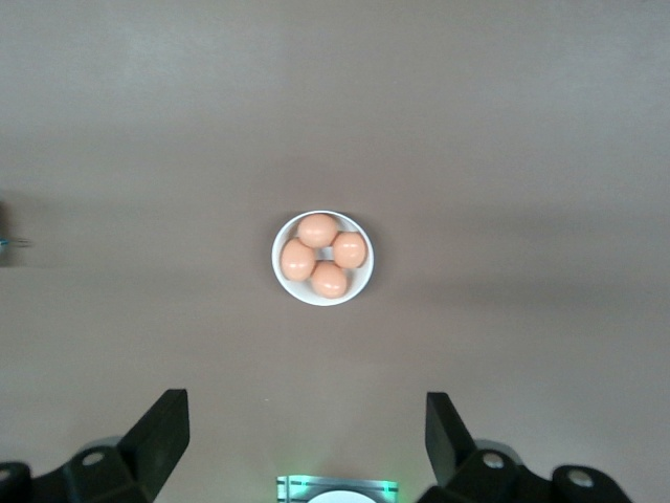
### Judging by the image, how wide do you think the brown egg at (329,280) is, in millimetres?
44 mm wide.

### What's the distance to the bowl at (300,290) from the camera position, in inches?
Maybe 19.7 in.

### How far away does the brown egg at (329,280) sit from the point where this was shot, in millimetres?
Its depth is about 484 mm.

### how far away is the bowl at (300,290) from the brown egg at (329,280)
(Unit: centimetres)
4.1 cm

